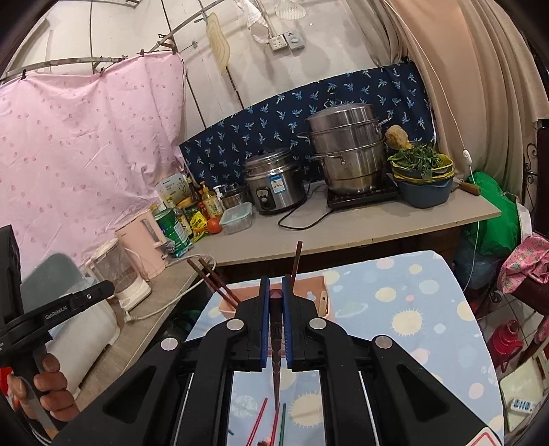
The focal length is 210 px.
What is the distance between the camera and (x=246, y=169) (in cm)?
91.3

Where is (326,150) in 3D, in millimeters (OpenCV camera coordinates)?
(178, -283, 699)

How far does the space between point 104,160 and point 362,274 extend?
1096mm

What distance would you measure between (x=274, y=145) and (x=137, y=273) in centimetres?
89.0

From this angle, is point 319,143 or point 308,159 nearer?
point 319,143

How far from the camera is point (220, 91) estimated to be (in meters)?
1.054

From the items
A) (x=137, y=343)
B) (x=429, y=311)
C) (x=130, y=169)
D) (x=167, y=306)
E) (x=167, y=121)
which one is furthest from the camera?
(x=167, y=121)

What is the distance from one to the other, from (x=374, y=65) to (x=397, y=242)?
957 mm

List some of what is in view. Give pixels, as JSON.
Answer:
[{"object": "dark maroon chopstick", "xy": [276, 350]}]

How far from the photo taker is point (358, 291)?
0.446 metres

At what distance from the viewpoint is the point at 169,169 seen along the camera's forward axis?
113.5 centimetres

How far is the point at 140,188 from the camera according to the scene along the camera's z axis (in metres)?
0.927

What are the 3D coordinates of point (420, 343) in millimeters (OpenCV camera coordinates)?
(252, 197, 268)

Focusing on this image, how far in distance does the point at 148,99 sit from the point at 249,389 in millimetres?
1331

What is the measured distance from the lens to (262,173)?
86.5cm

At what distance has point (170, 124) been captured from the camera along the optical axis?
3.425ft

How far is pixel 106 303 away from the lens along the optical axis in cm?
44.8

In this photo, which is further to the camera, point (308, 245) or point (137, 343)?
point (308, 245)
